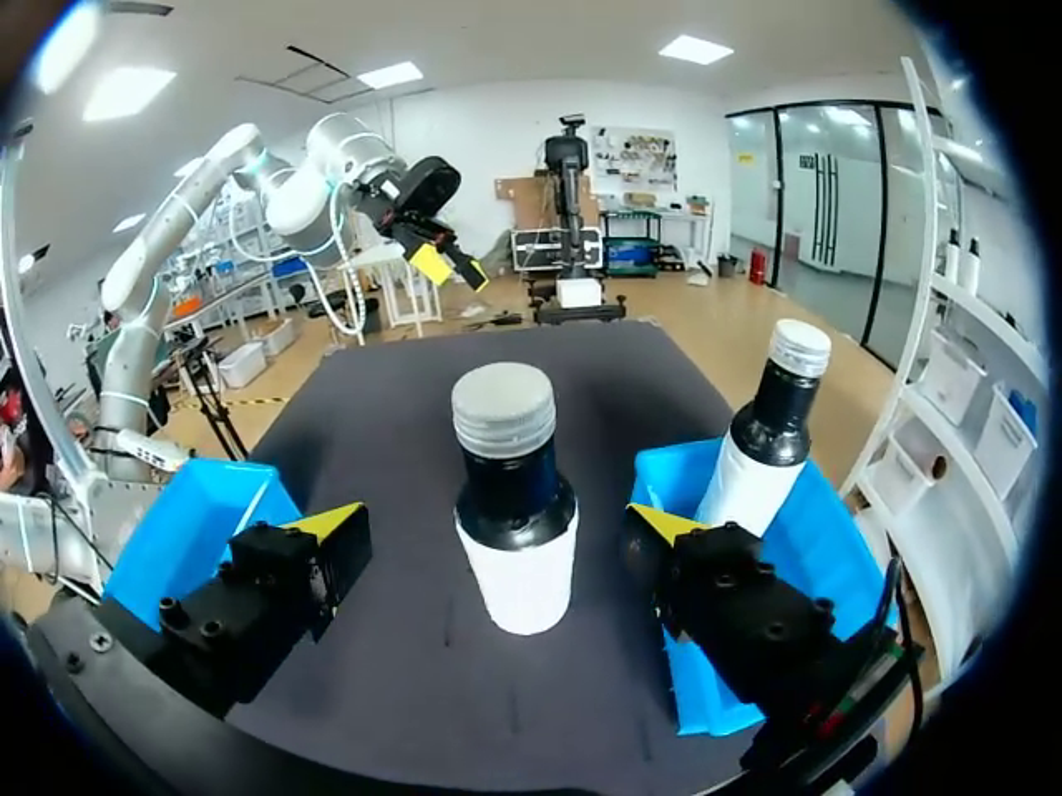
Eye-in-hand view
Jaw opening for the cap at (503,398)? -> 3.9 cm
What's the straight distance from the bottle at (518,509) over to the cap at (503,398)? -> 5.1 cm
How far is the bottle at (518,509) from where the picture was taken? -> 14.5 cm
